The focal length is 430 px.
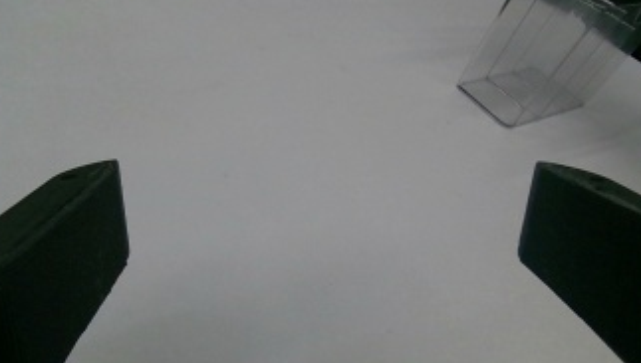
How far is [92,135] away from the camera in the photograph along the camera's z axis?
0.22 m

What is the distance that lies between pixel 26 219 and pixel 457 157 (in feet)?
0.90

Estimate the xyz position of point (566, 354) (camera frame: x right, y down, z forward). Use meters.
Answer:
(0.119, 0.084, 0.216)

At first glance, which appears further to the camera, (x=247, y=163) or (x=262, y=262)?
(x=247, y=163)

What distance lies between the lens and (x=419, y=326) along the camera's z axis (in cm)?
20.3

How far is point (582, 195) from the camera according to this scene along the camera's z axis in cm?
8.4

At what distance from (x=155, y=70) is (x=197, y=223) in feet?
0.41

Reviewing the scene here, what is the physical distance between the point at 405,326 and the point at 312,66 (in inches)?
8.15

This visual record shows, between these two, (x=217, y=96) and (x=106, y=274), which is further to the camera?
(x=217, y=96)

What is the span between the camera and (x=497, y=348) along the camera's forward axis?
0.677 ft

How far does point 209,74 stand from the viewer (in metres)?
0.29

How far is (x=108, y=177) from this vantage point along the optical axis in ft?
0.27

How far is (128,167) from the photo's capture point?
8.50 inches

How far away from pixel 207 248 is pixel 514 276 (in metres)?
0.17

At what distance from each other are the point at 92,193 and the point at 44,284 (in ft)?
0.06

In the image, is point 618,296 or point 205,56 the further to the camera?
point 205,56

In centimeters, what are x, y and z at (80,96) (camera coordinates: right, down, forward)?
(-14.0, -5.0, 24.1)

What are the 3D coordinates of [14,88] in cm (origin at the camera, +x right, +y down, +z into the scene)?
(-17.2, -5.2, 23.0)

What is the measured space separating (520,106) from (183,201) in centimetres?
28.1

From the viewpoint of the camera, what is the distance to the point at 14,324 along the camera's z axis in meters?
0.06

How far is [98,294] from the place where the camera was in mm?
80

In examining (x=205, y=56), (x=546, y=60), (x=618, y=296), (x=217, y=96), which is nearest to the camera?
(x=618, y=296)

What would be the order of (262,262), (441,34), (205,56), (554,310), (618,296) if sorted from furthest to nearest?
1. (441,34)
2. (205,56)
3. (554,310)
4. (262,262)
5. (618,296)
